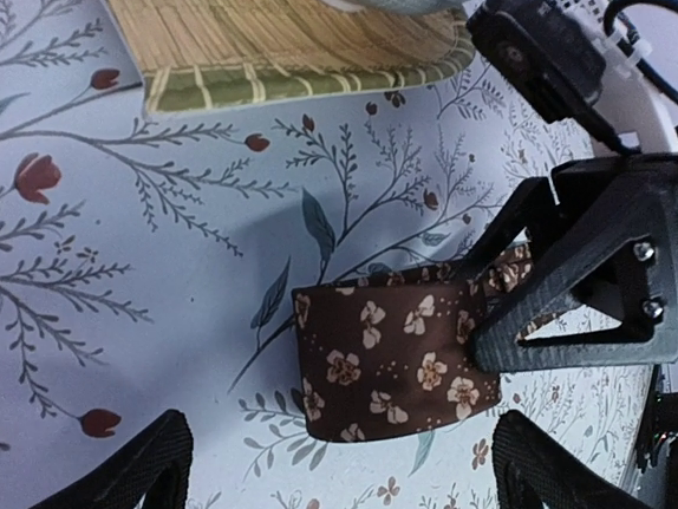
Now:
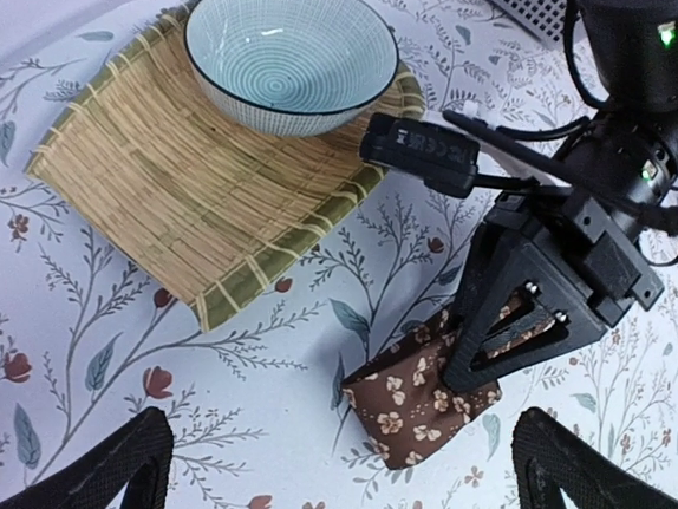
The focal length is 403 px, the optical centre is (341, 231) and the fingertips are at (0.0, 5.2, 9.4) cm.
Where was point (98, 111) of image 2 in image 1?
out of view
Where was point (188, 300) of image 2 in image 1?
[146, 68]
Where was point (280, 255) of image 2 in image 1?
[288, 81]
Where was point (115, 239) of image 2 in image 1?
out of view
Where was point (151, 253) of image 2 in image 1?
[132, 1]
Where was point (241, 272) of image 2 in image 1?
[231, 73]
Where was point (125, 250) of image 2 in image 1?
out of view
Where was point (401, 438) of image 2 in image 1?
[347, 398]
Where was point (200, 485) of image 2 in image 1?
[22, 356]
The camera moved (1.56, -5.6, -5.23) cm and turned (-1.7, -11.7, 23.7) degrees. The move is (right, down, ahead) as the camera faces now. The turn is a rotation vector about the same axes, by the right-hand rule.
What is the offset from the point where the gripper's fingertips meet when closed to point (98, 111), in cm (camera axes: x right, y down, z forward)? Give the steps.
In image 1: out of view, so can't triangulate
Depth ≈ 17.8 cm
Right of the camera ≈ -12.7 cm
Down from the camera ≈ -6.3 cm
From the fingertips = (right, down, depth) − fingertips = (-12.7, -6.3, 17.8) − (0.0, 5.2, 9.4) = (-12.7, -11.5, 8.4) cm
Between the fingers? no
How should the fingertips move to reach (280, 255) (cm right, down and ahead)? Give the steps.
In image 1: (288, 81)
Lens distortion: small
Corrected for the turn = (288, 81) rotated by (1.7, 11.7, -23.7) degrees = (311, 88)
Disparity in y = 88 − 255 = -167 px
Pixels from centre = 88 − 231 = -143 px
Depth = (focal length × move down − pixels from centre × move ahead) ÷ disparity = (403 × (-5.6) − (-143) × (-5.23)) ÷ (-167) = (-2256.8 − 747.89) ÷ (-167) = -3004.69 ÷ (-167) = 18.0 cm
Right of the camera = (x − centre x) × depth ÷ focal length = (280 − 341) × 18.0 ÷ 403 = -2.7 cm
Down from the camera = (y − centre y) × depth ÷ focal length = (255 − 231) × 18.0 ÷ 403 = 1.1 cm
From the fingertips = (right, down, depth) − fingertips = (-2.7, 1.1, 18.0) − (0.0, 5.2, 9.4) = (-2.7, -4.1, 8.6) cm
Between the fingers? no
